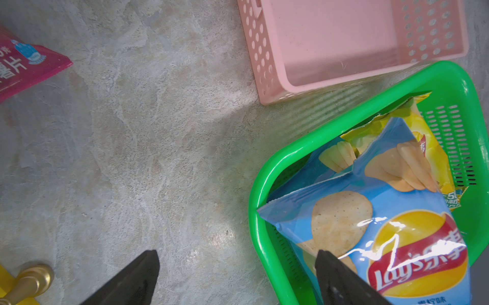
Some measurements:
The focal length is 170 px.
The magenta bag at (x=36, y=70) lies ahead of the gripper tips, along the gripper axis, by 11.3 cm.
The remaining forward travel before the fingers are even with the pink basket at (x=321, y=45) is 26.5 cm.
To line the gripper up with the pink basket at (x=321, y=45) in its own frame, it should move 13.6 cm right and 11.6 cm up.
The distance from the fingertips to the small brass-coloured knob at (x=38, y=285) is 23.5 cm.
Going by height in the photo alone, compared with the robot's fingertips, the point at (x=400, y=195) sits higher.
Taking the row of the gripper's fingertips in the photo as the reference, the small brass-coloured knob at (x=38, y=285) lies below it.
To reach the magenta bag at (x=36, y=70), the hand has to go left.
